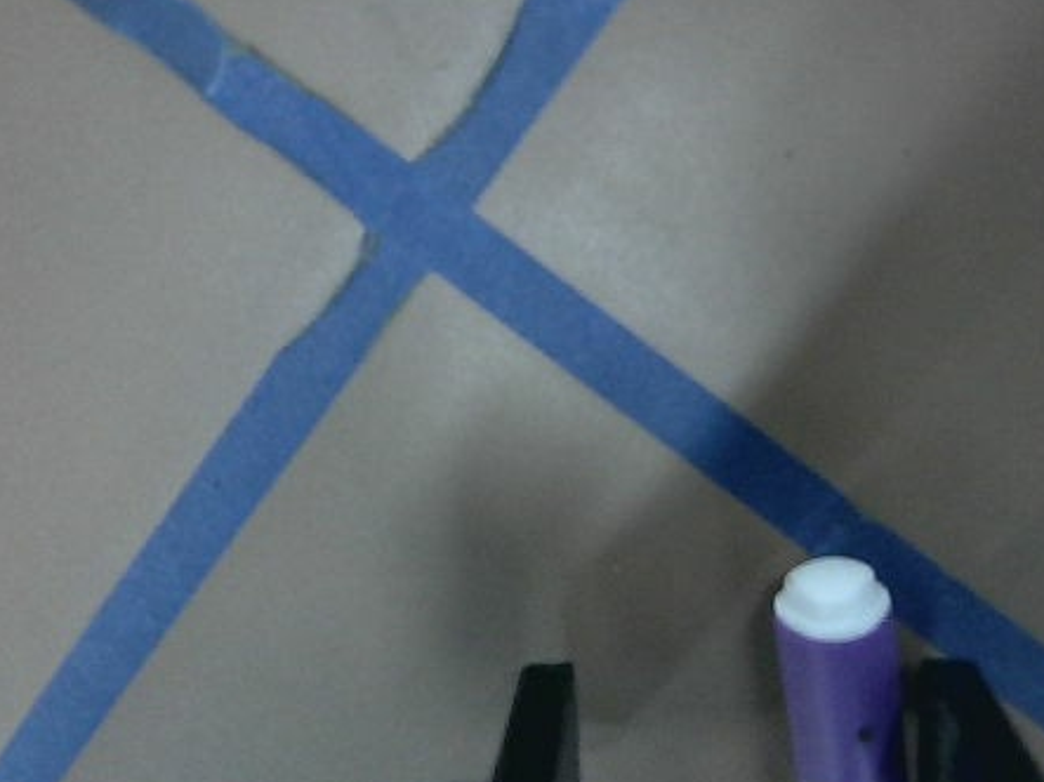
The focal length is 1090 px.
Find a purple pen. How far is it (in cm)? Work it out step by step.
Pixel: (835, 632)
Edge pixels: (792, 734), (902, 720)
Apparent size = sqrt((902 - 792)^2 + (734 - 720)^2) = 111 px
True size ≈ 1.5 cm
Distance from the camera = focal length * true size / apparent size = 1090 * 1.5 / 111 = 14.7 cm
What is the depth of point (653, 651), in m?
0.16
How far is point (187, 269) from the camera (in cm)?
15.0
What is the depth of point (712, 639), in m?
0.16
